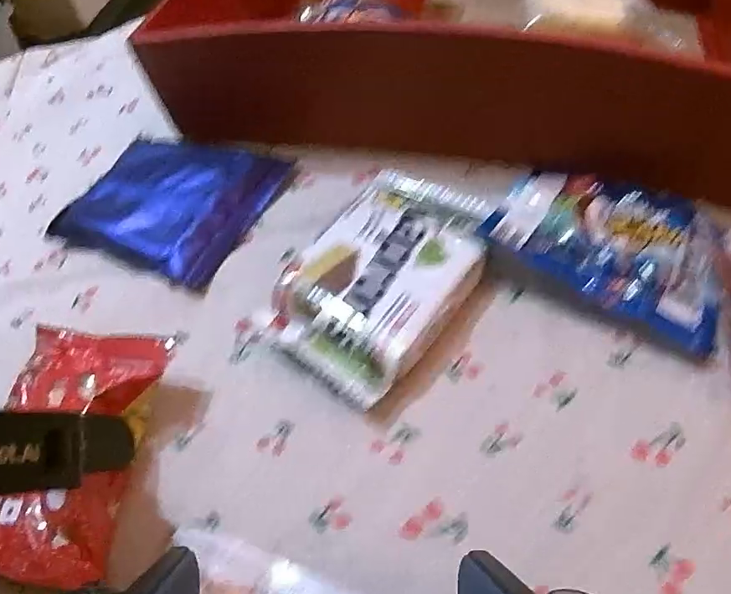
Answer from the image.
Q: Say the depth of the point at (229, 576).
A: About 7.1 inches from the camera.
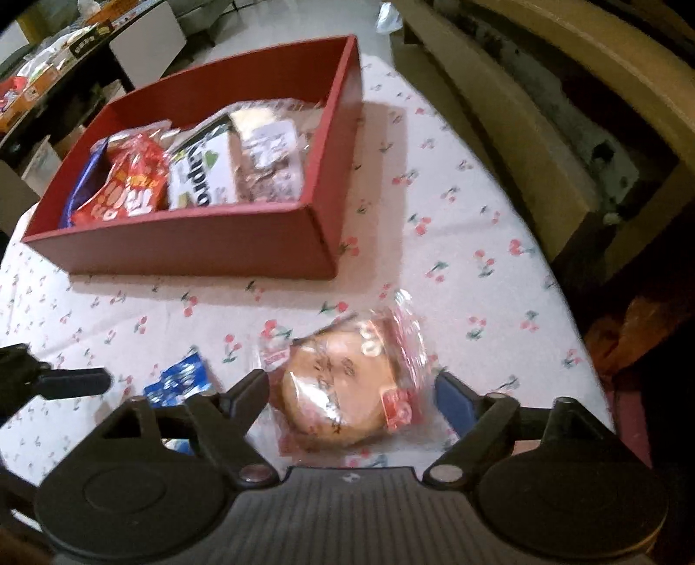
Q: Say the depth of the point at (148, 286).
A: About 8.2 inches from the camera.
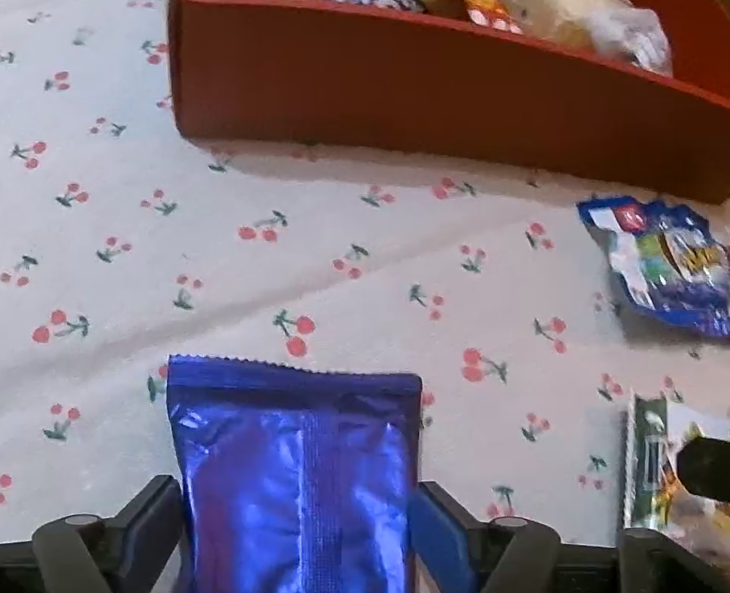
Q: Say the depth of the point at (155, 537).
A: About 4.5 inches from the camera.
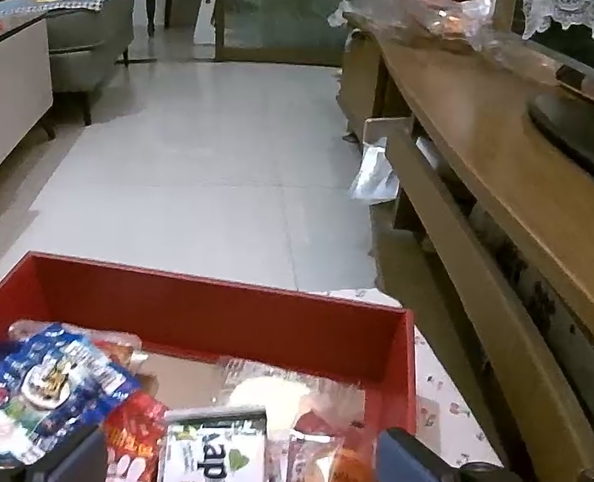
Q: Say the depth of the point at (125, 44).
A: About 83.0 inches from the camera.
